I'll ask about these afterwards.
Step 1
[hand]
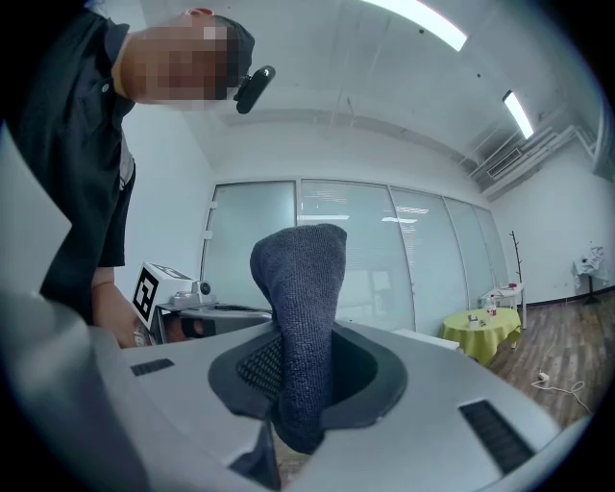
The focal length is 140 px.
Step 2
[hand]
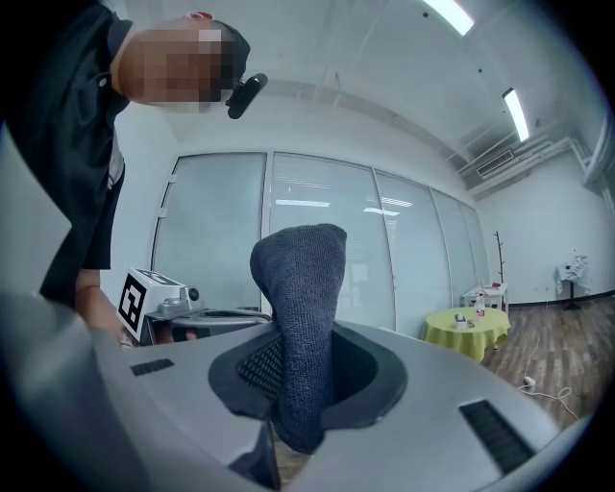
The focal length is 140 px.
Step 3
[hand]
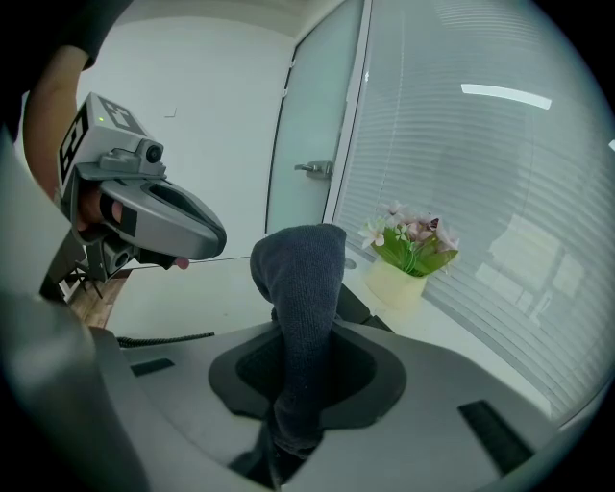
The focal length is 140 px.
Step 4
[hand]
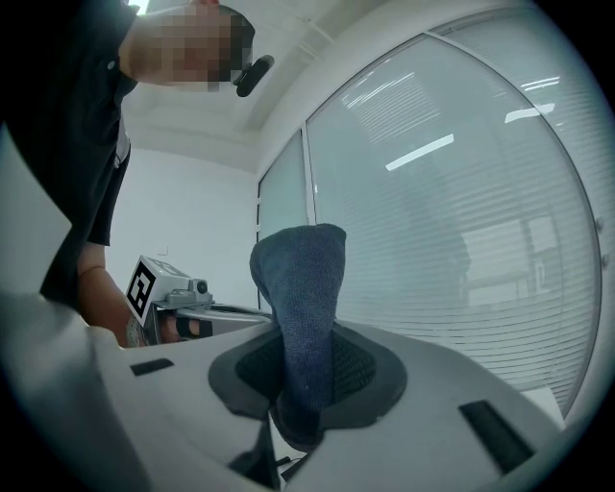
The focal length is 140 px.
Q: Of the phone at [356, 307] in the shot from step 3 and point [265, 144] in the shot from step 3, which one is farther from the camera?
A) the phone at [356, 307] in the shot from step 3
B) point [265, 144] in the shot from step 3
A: B
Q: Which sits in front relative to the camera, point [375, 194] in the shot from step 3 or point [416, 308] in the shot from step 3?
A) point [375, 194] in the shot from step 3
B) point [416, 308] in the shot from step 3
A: B
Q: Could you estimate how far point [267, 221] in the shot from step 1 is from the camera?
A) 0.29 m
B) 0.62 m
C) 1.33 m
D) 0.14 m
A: C
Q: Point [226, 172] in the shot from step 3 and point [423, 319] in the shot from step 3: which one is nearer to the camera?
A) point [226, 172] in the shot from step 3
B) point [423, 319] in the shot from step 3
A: B
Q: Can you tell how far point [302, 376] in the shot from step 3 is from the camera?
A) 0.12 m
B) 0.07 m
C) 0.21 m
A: B
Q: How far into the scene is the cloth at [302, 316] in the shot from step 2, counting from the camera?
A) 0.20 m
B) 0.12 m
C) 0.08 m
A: C
